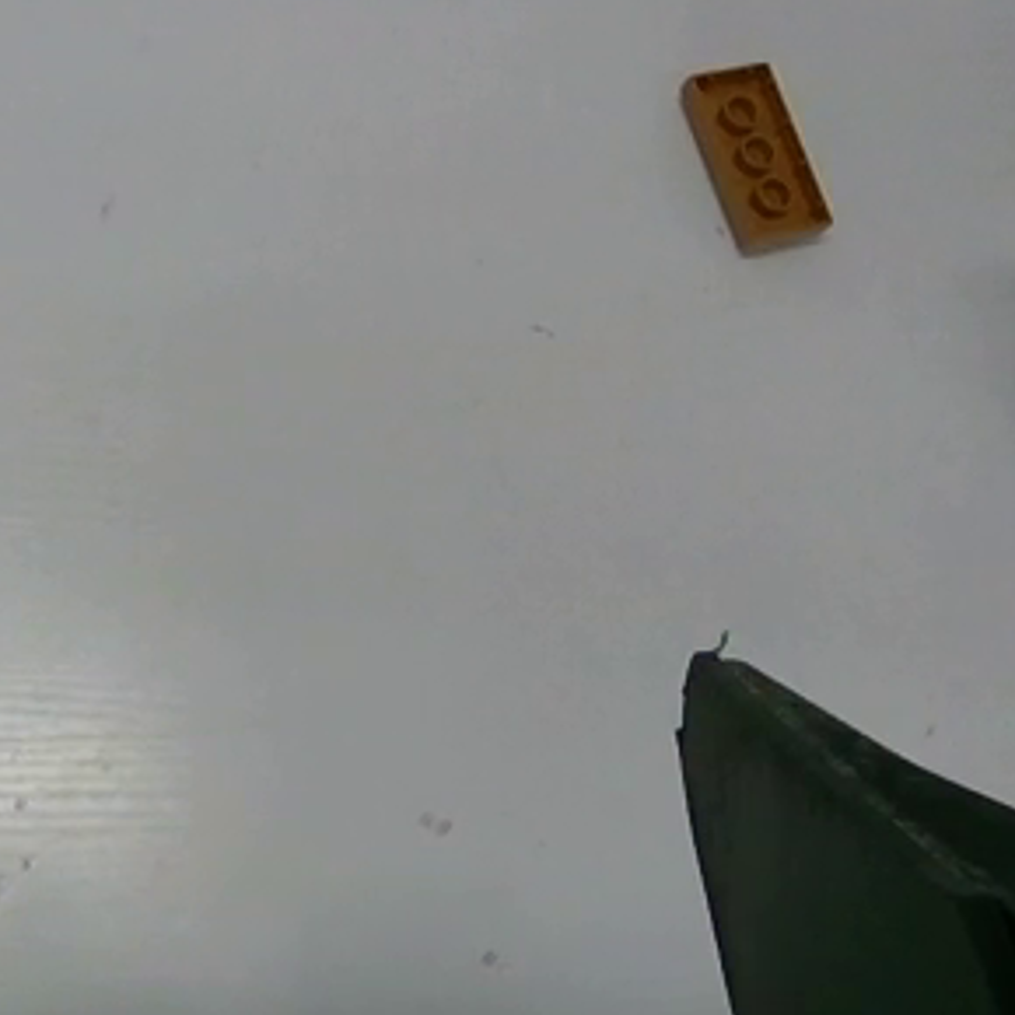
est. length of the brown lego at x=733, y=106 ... 66 millimetres
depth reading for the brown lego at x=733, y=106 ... 472 millimetres
